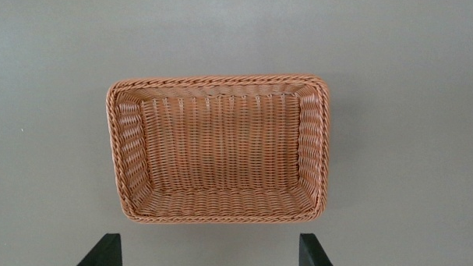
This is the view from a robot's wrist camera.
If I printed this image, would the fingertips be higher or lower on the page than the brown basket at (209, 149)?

lower

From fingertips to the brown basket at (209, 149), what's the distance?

37.1 centimeters

